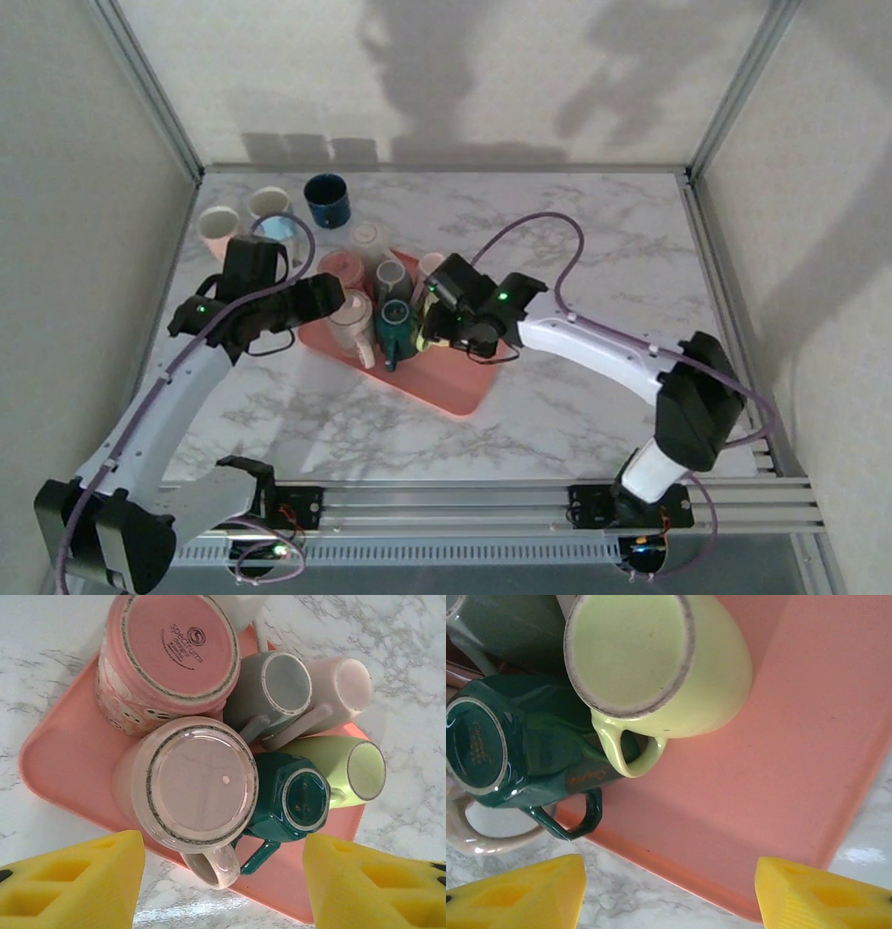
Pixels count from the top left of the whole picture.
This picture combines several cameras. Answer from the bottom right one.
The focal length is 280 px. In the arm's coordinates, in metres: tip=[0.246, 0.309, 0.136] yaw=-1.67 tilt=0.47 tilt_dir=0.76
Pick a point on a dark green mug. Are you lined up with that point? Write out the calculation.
Dark green mug: at (509, 748)
Where the gripper would land: (729, 793)
Error right in the image ~ -0.080 m
Error up in the image ~ 0.038 m
Image right, in the arm's axes = (cos(yaw), sin(yaw)) = (cos(-1.67), sin(-1.67)) = (-0.099, -0.995)
Image up, in the arm's axes = (-sin(yaw), cos(yaw)) = (0.995, -0.099)
Move = error right * image right + error up * image up = -0.080 * (-0.099, -0.995) + 0.038 * (0.995, -0.099) = (0.046, 0.076) m
New position = tip + move = (0.246, 0.309) + (0.046, 0.076) = (0.292, 0.385) m
Distance to move = sqrt(0.046**2 + 0.076**2) = 0.089 m
Lined up (within 0.02 m)? 0.089 >= 0.02, so no
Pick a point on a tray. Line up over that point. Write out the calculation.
Tray: at (759, 755)
Where the gripper would land: (729, 793)
Error right in the image ~ 0.020 m
Error up in the image ~ 0.029 m
Image right, in the arm's axes = (cos(yaw), sin(yaw)) = (cos(-1.67), sin(-1.67)) = (-0.099, -0.995)
Image up, in the arm's axes = (-sin(yaw), cos(yaw)) = (0.995, -0.099)
Move = error right * image right + error up * image up = 0.020 * (-0.099, -0.995) + 0.029 * (0.995, -0.099) = (0.027, -0.023) m
New position = tip + move = (0.246, 0.309) + (0.027, -0.023) = (0.273, 0.286) m
Distance to move = sqrt(0.027**2 + (-0.023)**2) = 0.035 m
Already lined up (within 0.02 m)? 0.035 >= 0.02, so no
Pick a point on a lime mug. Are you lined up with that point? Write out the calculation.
Lime mug: at (656, 657)
Where the gripper would land: (729, 793)
Error right in the image ~ -0.012 m
Error up in the image ~ 0.074 m
Image right, in the arm's axes = (cos(yaw), sin(yaw)) = (cos(-1.67), sin(-1.67)) = (-0.099, -0.995)
Image up, in the arm's axes = (-sin(yaw), cos(yaw)) = (0.995, -0.099)
Move = error right * image right + error up * image up = -0.012 * (-0.099, -0.995) + 0.074 * (0.995, -0.099) = (0.075, 0.005) m
New position = tip + move = (0.246, 0.309) + (0.075, 0.005) = (0.321, 0.314) m
Distance to move = sqrt(0.075**2 + 0.005**2) = 0.075 m
Lined up (within 0.02 m)? 0.075 >= 0.02, so no
